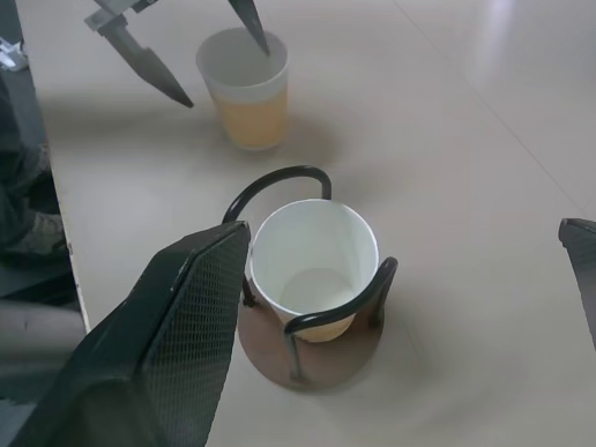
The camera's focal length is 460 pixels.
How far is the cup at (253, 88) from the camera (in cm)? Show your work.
Real span ≈ 5.9 cm
Edge pixels: (208, 88), (287, 88)
Apparent span = 287 - 208 = 79 px
Distance = focal length · real span / apparent span = 460 · 5.9 / 79 = 34.4 cm
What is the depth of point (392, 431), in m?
0.288
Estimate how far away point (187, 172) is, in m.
0.383
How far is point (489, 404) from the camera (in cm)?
30.1
